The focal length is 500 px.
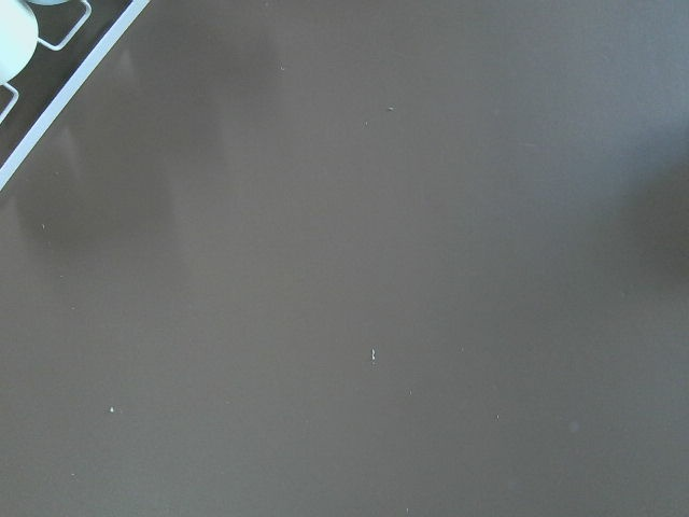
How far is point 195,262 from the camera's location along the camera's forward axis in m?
0.390

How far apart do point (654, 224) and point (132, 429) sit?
1.430ft

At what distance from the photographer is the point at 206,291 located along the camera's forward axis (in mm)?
389

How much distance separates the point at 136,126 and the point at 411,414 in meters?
0.310

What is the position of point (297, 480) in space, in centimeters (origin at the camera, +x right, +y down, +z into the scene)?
(-3.7, 16.9, 38.7)

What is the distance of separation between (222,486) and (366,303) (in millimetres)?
180

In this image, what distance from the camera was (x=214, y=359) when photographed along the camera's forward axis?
0.388 meters

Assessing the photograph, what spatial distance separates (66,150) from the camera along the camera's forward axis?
0.391 metres

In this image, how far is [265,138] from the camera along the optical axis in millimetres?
392

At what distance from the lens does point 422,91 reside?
0.392 m

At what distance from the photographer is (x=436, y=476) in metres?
0.387

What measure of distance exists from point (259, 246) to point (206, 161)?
79 mm

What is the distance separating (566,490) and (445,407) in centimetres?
11.4

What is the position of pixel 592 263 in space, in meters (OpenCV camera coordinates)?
(0.193, 0.001, 0.390)

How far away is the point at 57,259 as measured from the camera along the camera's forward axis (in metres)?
0.390

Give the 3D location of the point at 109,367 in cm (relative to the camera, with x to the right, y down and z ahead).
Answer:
(-18.3, 8.2, 38.8)

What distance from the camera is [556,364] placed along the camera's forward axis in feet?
1.276

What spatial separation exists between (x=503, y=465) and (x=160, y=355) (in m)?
0.278
